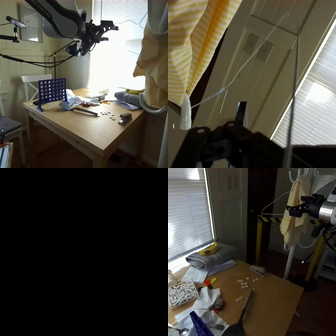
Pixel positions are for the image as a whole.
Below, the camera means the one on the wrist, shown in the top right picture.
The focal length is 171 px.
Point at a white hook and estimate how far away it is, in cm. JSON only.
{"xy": [184, 117], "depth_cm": 28.8}
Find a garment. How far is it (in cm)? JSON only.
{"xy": [191, 42], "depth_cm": 24.1}
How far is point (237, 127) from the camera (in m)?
0.112
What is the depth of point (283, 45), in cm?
92.5
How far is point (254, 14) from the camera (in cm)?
97.3
